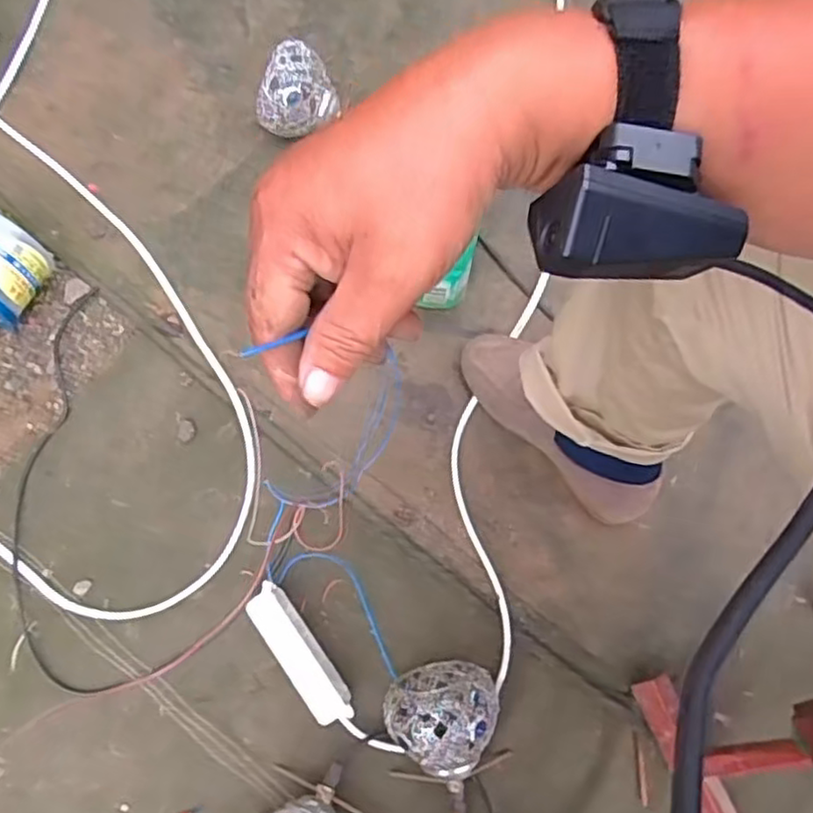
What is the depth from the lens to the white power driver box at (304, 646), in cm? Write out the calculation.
Edge pixels: (261, 585), (349, 719)
Physical size across the line of sight: about 16.1 cm
Size in pixels = sqrt((349 - 261)^2 + (719 - 585)^2) = 160 px
Focal length: about 680 px
Depth = focal length * physical size / size in pixels = 680 * 16.1 / 160 = 68.4 cm
